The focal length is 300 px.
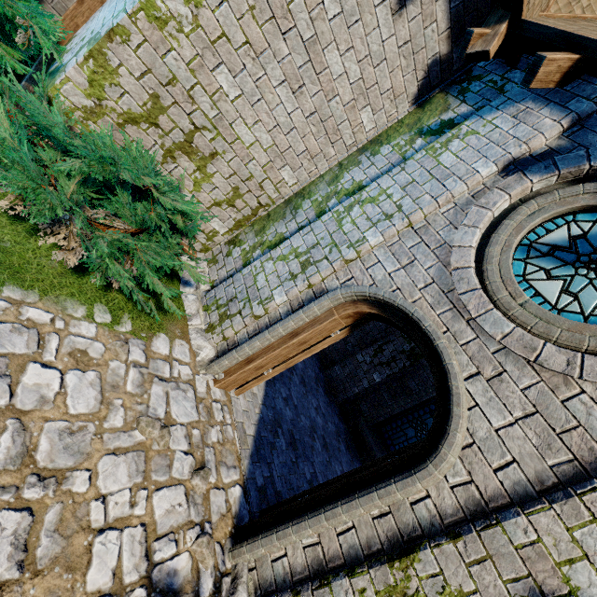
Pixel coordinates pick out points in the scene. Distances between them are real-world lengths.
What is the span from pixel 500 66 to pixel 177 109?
463 cm

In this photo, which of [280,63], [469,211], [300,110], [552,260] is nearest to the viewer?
[552,260]

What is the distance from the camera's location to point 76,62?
3273 millimetres

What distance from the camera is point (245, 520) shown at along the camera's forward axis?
11.4 ft

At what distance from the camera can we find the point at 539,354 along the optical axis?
260 cm

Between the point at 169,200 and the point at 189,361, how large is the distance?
2.15 metres

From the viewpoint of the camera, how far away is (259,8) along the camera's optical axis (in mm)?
3375

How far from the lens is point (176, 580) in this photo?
2516 millimetres

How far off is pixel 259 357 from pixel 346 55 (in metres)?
4.23

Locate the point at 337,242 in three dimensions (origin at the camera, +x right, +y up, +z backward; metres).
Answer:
(0.53, 0.78, -4.11)

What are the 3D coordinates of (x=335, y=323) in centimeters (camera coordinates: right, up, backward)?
(49, -33, -396)

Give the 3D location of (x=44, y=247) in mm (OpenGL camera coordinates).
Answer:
(-2798, 560, -3285)

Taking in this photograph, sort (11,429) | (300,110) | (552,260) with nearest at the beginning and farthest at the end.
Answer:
(11,429) → (552,260) → (300,110)

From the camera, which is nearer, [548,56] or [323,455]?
[548,56]

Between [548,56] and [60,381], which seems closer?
[60,381]

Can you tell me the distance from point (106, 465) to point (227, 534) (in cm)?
148

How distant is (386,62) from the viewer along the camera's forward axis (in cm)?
420

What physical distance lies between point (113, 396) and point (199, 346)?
1.46 m

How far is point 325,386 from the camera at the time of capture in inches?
344

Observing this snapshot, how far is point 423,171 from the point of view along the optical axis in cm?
394

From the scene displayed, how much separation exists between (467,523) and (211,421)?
2886 mm

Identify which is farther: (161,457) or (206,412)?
(206,412)

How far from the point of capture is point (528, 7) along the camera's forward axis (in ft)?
13.0
